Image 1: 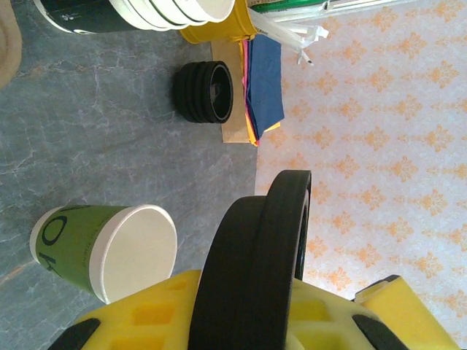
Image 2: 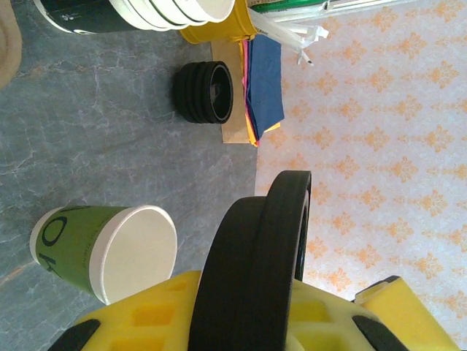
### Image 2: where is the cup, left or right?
left

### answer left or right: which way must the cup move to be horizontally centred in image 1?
right

